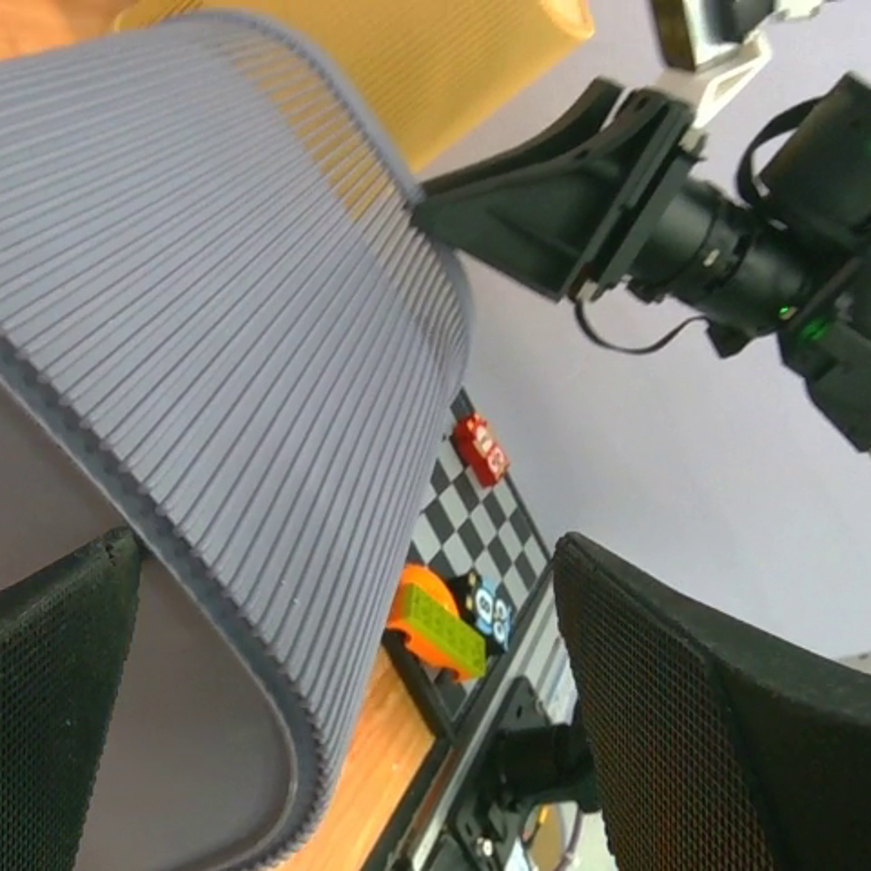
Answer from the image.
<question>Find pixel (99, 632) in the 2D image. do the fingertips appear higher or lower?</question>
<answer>The fingertips are higher in the 2D image.</answer>
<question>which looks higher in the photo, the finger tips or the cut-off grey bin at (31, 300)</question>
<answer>In the photo, the cut-off grey bin at (31, 300) appears higher than the finger tips.</answer>
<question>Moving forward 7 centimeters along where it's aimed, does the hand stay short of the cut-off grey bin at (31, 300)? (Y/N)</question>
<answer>N</answer>
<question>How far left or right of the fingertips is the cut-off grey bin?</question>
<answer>It comes to 5.9 centimeters to the left.</answer>
